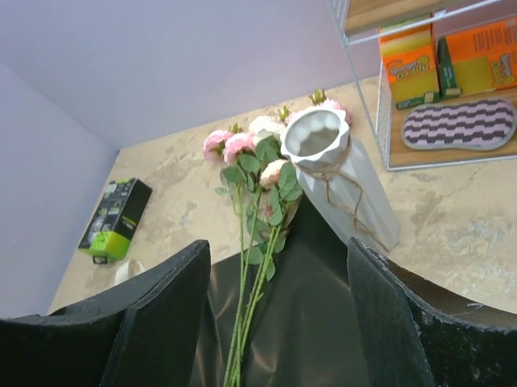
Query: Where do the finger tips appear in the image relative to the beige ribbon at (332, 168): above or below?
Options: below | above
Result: below
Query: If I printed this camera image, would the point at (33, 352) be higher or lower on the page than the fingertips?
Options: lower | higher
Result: lower
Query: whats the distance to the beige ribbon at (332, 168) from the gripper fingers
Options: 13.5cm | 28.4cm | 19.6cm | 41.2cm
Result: 19.6cm
